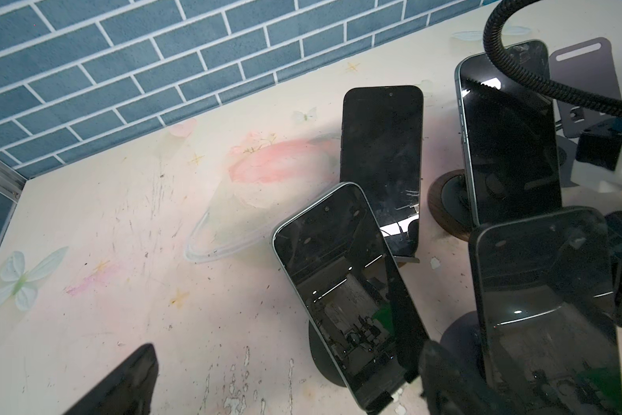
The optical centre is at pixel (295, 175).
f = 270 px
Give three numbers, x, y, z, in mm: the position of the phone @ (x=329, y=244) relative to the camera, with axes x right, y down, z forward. 29, 28, 176
